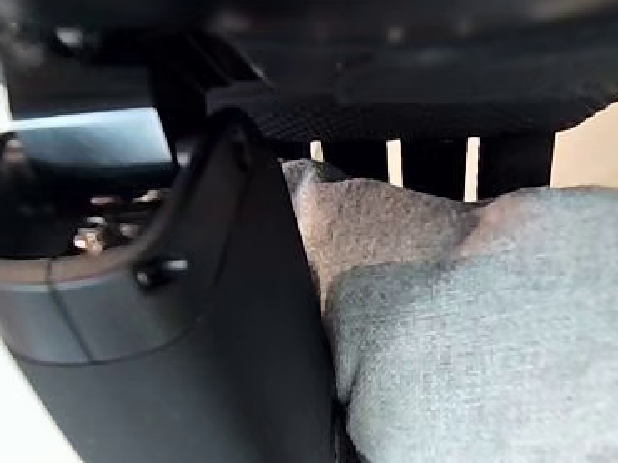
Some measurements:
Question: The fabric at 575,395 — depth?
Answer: 0.064 meters from the camera.

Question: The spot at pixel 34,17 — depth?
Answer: 0.052 meters from the camera.

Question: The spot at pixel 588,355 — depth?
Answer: 0.065 meters from the camera.

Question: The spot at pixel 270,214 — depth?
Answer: 0.066 meters from the camera.

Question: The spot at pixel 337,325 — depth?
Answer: 0.084 meters from the camera.

